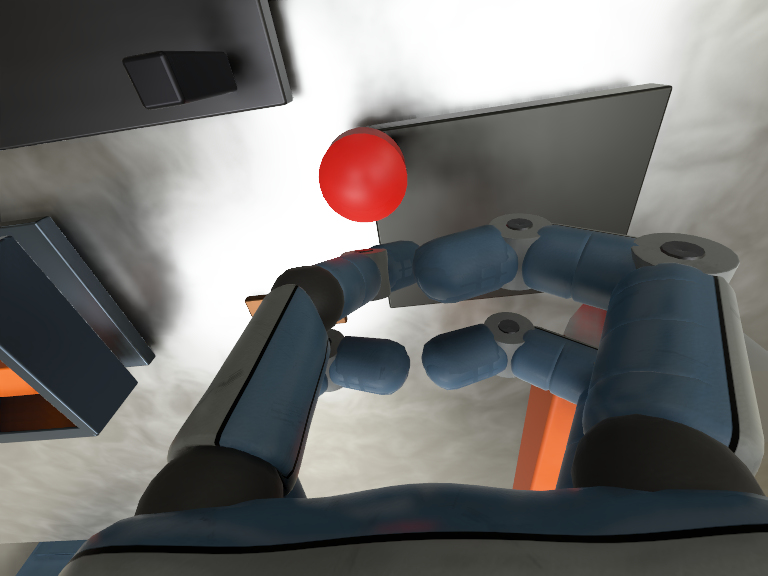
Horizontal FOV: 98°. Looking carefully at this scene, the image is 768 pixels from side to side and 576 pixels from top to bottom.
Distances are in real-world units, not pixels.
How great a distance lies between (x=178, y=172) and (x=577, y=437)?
0.288 meters

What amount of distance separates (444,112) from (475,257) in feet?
0.586

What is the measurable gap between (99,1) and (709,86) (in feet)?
1.168

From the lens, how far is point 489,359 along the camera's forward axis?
10.5cm

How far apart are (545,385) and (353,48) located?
215 millimetres

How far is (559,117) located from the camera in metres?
0.197

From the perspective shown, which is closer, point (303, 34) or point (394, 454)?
point (303, 34)

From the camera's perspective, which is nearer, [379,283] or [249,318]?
[379,283]

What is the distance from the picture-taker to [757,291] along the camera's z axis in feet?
0.999

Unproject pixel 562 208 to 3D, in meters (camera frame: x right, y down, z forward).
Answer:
(0.123, -0.055, 0.229)

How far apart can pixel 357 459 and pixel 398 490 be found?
0.499 m

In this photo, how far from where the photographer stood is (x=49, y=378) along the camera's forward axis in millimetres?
246

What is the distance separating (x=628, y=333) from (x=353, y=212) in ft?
0.514

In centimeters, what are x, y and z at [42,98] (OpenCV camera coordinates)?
(-19.9, -11.1, 19.4)

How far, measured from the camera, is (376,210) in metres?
0.190

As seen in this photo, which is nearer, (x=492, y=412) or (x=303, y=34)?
(x=303, y=34)

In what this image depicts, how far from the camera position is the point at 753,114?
0.222 meters

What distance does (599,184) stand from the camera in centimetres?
22.0

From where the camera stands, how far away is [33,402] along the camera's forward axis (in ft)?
0.996

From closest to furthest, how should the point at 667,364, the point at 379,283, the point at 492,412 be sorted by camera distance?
the point at 667,364
the point at 379,283
the point at 492,412

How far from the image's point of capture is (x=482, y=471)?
499 millimetres

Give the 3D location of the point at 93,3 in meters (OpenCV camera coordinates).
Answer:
(-0.148, -0.145, 0.169)

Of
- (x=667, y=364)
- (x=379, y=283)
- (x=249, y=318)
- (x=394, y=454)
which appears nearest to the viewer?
(x=667, y=364)
